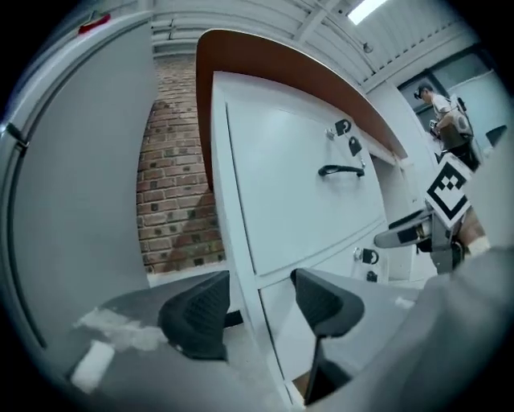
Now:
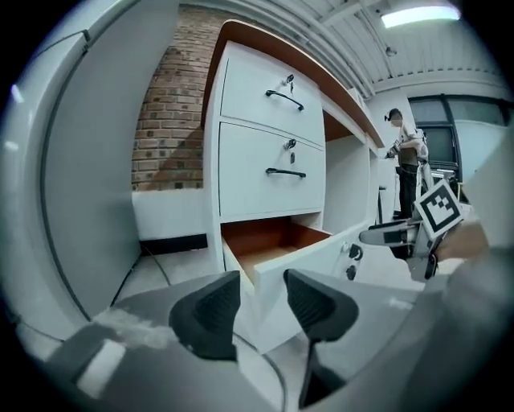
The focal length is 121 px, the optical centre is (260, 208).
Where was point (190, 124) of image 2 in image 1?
[197, 188]
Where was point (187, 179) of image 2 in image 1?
[206, 253]
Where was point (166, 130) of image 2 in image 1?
[172, 200]
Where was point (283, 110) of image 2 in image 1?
[346, 193]
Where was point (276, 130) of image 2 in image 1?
[346, 241]
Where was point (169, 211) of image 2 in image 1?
hidden
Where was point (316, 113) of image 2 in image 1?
[368, 167]
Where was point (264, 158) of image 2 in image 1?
hidden
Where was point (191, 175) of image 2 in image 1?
[210, 248]
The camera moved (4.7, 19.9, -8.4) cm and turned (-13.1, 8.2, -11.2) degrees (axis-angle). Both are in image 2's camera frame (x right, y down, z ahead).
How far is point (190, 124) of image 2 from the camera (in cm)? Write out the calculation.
In image 1: (197, 188)
Lens distortion: too large to triangulate
Estimated depth ≈ 56.7 cm
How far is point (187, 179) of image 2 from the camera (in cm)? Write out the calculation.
In image 1: (206, 253)
Lens distortion: too large to triangulate
Estimated depth ≈ 61.4 cm
